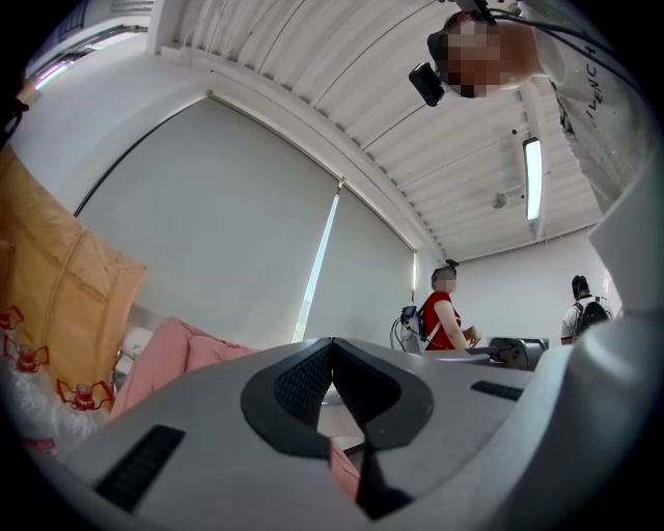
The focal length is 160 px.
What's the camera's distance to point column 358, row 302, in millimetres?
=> roughly 1372 mm
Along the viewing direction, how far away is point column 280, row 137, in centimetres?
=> roughly 123.7 cm
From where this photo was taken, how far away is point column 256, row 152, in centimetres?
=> roughly 105.2 cm
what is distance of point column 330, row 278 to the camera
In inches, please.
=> roughly 48.6 in
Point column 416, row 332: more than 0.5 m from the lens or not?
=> yes
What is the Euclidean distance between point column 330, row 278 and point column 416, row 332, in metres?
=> roughly 0.734 m
